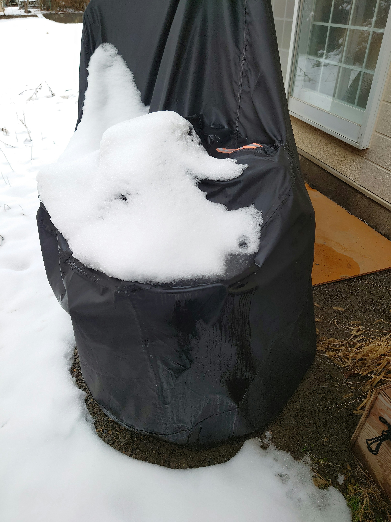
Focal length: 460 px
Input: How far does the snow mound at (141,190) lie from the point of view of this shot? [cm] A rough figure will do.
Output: Somewhere near 108 cm.
